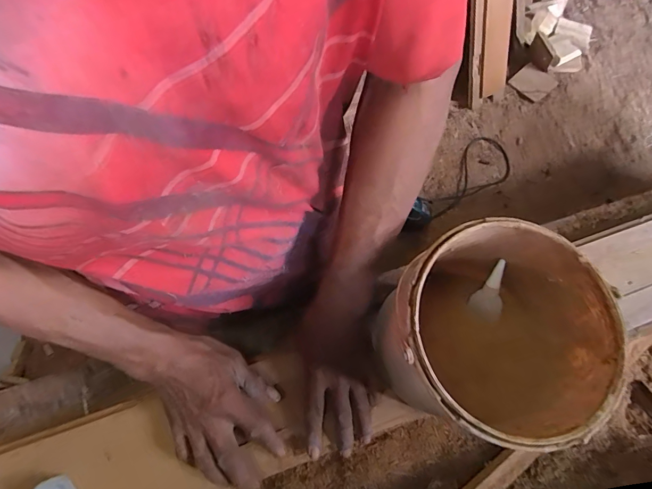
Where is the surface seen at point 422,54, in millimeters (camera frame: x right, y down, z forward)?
(67, -131, 259)

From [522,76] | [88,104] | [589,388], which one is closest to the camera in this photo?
[88,104]

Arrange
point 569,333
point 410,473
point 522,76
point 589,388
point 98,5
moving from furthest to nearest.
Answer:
point 522,76 > point 410,473 > point 569,333 > point 589,388 > point 98,5

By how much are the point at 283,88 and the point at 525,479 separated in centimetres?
96.3

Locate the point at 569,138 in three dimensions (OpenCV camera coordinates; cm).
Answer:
(99.9, -43.5, 154.1)

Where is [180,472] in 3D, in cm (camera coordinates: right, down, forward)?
(-16.0, 25.1, 41.4)

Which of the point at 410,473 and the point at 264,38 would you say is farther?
the point at 410,473

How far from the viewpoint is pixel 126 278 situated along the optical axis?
340 millimetres

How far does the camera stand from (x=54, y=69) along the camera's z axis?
0.145 m

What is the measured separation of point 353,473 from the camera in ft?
2.680

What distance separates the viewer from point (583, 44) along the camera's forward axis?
1.674 m

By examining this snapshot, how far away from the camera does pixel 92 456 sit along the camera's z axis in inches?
16.80

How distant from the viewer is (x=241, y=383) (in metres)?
0.405

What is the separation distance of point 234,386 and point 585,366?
339 millimetres

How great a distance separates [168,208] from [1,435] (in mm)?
467

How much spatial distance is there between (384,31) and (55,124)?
19.8cm

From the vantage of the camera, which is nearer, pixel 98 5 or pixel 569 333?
pixel 98 5

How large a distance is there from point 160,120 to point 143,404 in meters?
0.383

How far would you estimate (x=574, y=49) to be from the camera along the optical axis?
1.580 m

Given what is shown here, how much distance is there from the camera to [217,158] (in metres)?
0.242

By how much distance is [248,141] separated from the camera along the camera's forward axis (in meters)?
0.241

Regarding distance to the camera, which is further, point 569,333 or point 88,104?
point 569,333
